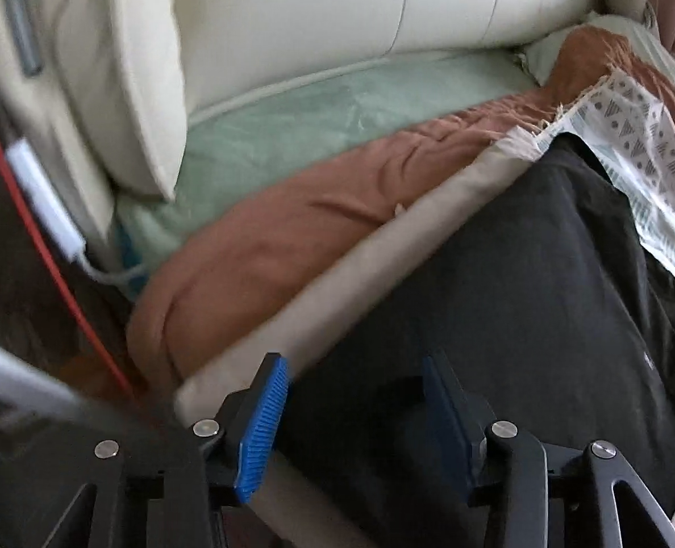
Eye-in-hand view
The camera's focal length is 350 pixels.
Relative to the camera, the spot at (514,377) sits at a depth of 13.8 centimetres.
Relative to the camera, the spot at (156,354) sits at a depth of 20.6 centimetres.
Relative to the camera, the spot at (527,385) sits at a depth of 13.6 centimetres.
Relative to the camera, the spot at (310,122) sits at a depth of 34.1 centimetres.
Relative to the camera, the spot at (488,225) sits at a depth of 18.4 centimetres.
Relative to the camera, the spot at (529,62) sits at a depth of 57.2 centimetres.
